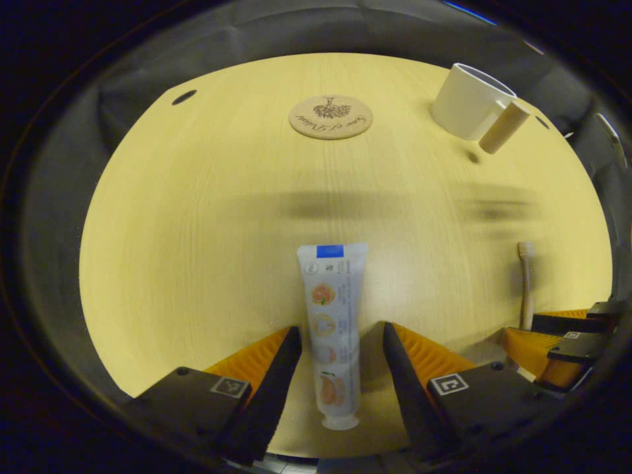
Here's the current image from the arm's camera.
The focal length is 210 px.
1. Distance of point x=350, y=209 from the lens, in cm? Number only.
15.9
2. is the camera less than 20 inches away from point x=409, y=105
yes
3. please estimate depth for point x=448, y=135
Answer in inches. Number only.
7.1
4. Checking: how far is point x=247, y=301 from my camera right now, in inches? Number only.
5.7
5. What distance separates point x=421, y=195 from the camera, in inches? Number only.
6.3
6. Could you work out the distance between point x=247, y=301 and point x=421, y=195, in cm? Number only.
17.0
